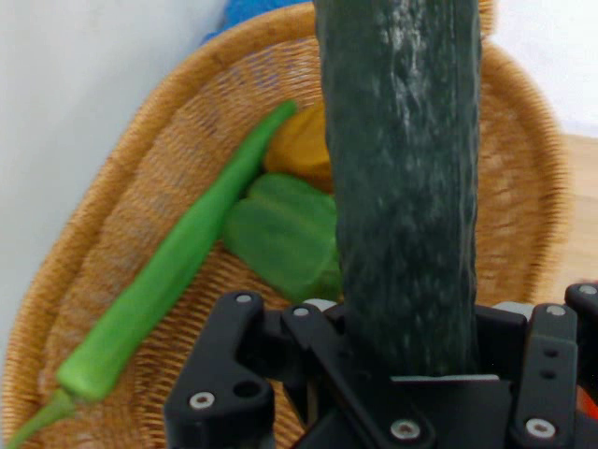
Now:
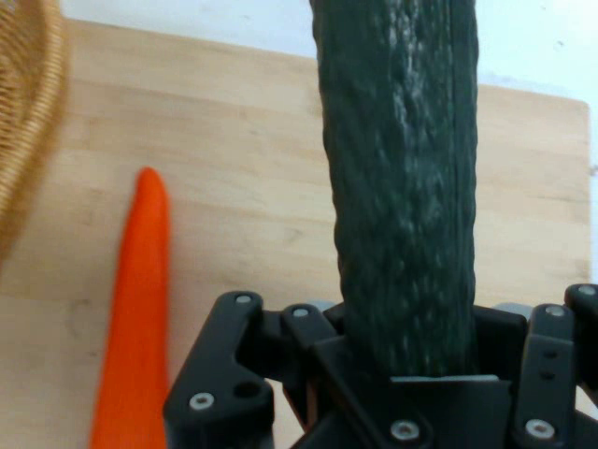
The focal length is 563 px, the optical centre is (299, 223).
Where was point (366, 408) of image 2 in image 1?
on the gripper
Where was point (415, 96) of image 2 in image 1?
moved
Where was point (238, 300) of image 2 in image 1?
on the gripper
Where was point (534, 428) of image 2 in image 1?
on the gripper
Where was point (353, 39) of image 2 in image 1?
moved
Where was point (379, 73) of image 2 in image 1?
moved
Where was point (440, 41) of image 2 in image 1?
moved
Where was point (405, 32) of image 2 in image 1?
moved
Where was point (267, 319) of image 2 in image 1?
on the gripper
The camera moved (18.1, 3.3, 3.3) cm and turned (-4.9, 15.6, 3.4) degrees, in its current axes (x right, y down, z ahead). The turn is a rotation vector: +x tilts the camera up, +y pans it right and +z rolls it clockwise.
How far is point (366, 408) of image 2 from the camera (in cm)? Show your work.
Same point in image 1: it moves with the camera, so can't triangulate
Depth by eye ≈ 10.0 cm
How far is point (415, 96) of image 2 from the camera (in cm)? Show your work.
Same point in image 1: it moved, so can't triangulate
Depth by eye ≈ 11.7 cm
